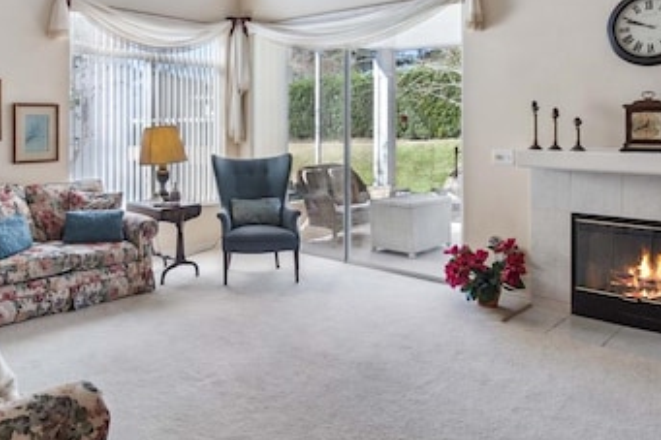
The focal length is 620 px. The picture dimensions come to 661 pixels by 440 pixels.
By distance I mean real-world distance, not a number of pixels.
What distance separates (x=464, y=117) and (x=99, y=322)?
3.21 m

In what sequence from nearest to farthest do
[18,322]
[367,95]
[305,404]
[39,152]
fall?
[305,404]
[18,322]
[39,152]
[367,95]

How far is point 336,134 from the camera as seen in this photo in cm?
616

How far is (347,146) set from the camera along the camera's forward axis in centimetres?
609

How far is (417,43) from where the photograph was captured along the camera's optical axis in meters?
5.84

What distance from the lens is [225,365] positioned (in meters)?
3.54

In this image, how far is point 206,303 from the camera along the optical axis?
4.71 m

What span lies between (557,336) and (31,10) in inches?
183

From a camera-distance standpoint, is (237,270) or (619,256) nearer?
(619,256)

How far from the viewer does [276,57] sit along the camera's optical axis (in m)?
6.61

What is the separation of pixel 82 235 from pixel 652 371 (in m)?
3.83

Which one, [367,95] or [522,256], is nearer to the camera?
[522,256]

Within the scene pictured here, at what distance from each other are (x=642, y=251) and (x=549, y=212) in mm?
621

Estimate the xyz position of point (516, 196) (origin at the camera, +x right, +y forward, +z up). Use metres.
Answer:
(1.40, 4.97, 0.20)

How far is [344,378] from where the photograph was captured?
344 cm

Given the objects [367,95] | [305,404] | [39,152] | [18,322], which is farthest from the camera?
[367,95]

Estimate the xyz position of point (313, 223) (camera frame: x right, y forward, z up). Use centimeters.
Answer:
(-20, 654, -2)

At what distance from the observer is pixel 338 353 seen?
12.4 ft

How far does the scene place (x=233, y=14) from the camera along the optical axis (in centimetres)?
661

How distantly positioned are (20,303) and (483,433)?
10.0 feet

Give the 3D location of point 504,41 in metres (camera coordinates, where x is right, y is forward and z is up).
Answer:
(1.33, 4.86, 1.39)

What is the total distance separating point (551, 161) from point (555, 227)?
1.75 ft

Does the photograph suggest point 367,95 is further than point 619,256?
Yes
